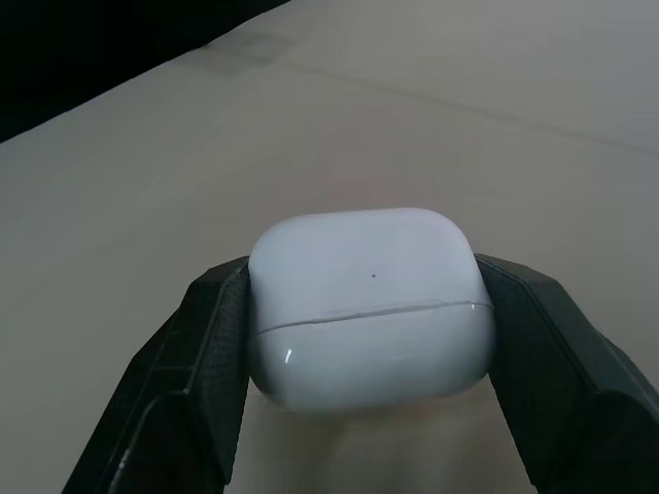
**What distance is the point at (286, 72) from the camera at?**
approx. 12 in

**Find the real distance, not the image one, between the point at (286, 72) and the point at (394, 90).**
approx. 4 in

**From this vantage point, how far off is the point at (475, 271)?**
approx. 3 in

